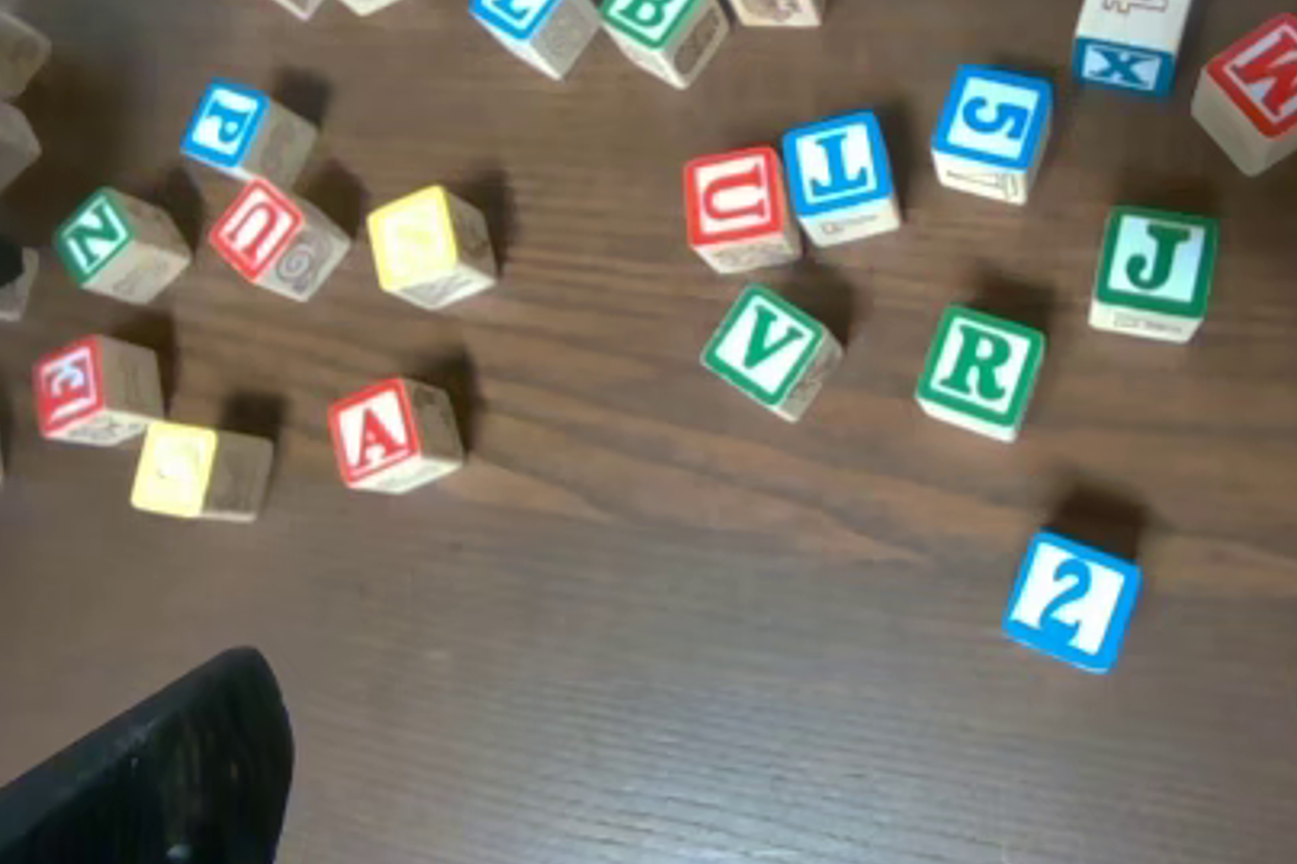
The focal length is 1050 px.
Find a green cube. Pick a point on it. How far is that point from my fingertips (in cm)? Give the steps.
Where the fingertips would meet: pixel (758, 711), depth ≈ 9.5 cm
Green cube: pixel (1150, 287), depth ≈ 29.2 cm
Ahead = object depth - fingertip depth = 29.2 - 9.5 = 19.7 cm
Right of the fingertips ≈ 11.0 cm
Down from the fingertips ≈ -4.6 cm
Total distance = √(ahead² + right² + down²) = √(19.7² + 11.0² + (-4.6)²) = 23.0 cm
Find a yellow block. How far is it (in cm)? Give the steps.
Location: (174, 464)
Edges: (165, 511), (184, 424)
Apparent size = √((184 - 165)² + (511 - 424)²) = 89 px
True size ≈ 3.1 cm
Depth = focal length × true size / apparent size = 1050 × 3.1 / 89 = 36.6 cm
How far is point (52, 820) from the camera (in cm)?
6.7
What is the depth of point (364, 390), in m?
0.348
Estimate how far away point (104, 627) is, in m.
0.388
